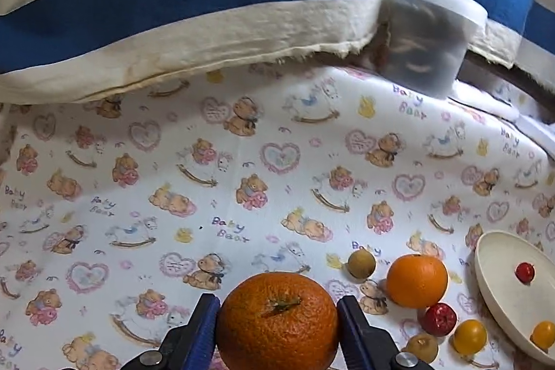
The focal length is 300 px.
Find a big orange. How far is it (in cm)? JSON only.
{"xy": [277, 326], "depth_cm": 9.8}
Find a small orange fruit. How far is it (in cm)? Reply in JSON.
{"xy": [416, 282], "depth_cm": 19.9}
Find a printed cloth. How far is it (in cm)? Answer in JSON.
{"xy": [96, 218], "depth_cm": 24.5}
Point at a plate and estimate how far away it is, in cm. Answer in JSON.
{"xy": [519, 306], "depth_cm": 22.9}
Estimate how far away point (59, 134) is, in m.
0.247
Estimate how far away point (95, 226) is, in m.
0.237
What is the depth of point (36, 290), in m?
0.172
